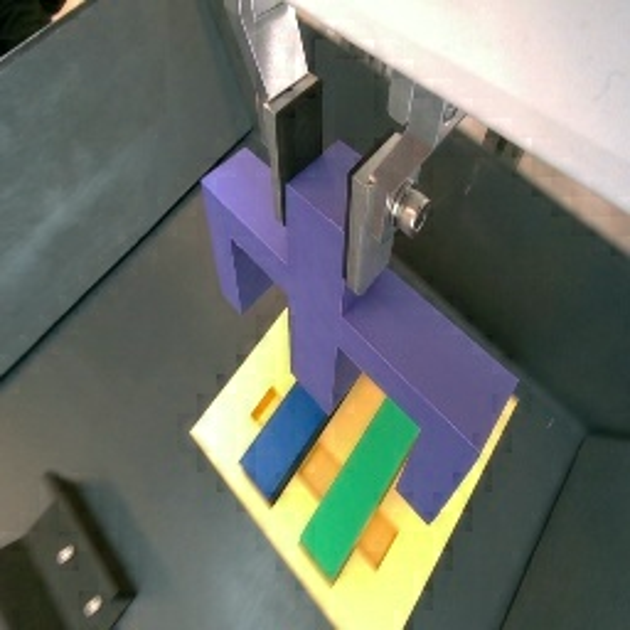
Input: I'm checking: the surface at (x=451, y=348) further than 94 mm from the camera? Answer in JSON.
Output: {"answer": true}
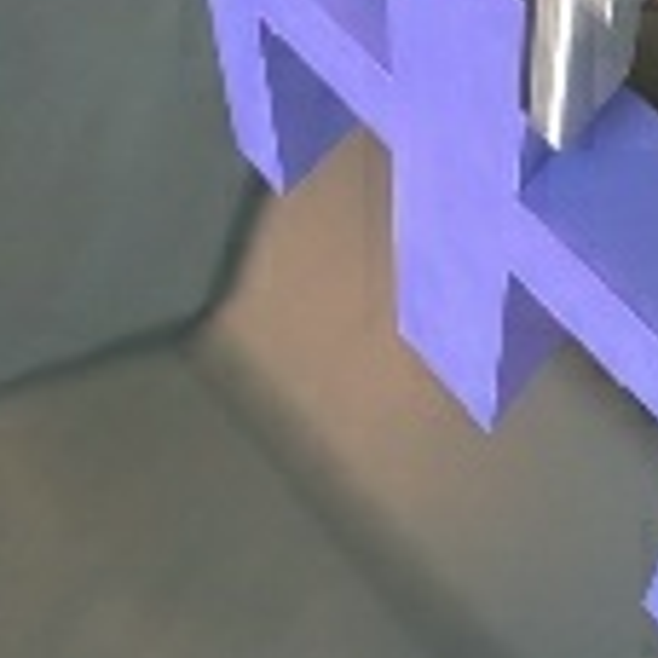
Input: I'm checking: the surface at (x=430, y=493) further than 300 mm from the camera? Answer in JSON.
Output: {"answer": true}
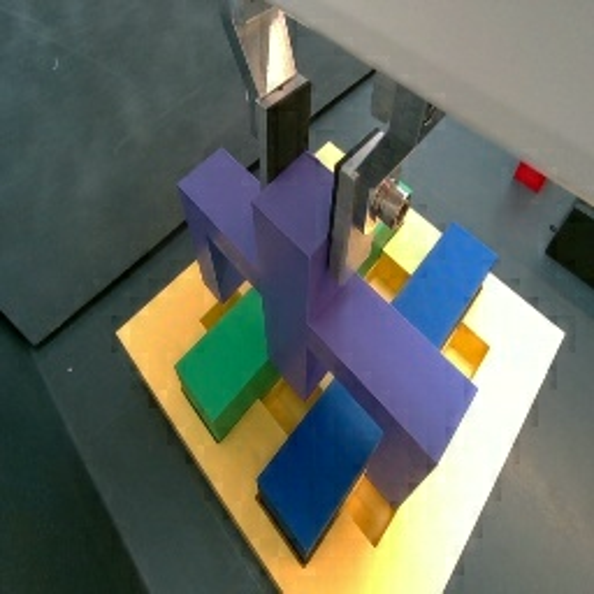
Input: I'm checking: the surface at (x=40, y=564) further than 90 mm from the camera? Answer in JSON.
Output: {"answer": true}
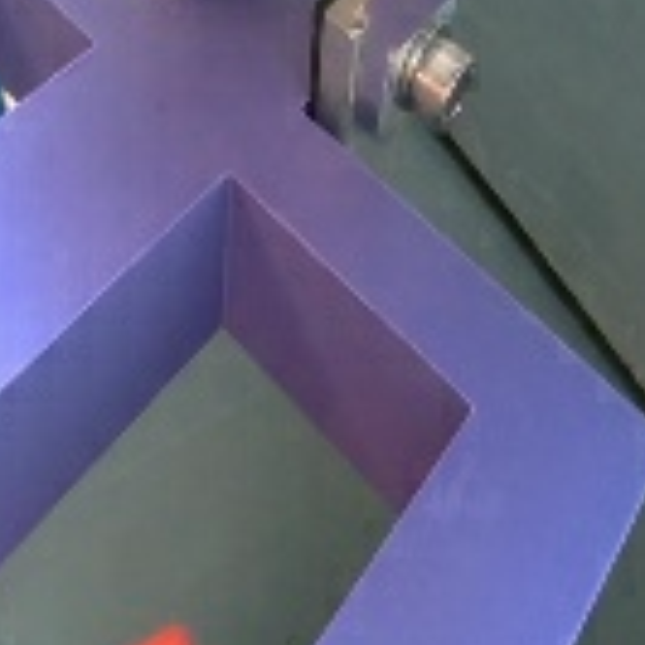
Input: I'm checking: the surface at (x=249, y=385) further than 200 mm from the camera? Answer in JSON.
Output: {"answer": true}
